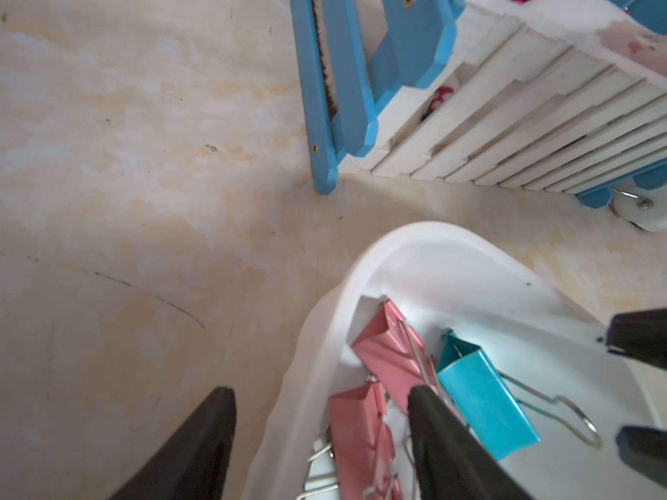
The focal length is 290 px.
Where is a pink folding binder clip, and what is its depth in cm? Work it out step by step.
Pixel: (361, 433)
Endpoints: (333, 449), (392, 439)
Size in pixels = √((392 − 333)² + (449 − 439)²) = 60 px
True size ≈ 2.6 cm
Distance = focal length × true size / size in pixels = 290 × 2.6 / 60 = 12.6 cm
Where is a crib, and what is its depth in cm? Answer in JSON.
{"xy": [592, 122], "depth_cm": 16.5}
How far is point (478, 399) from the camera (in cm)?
13.9
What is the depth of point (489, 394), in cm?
13.8
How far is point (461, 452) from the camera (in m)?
0.066
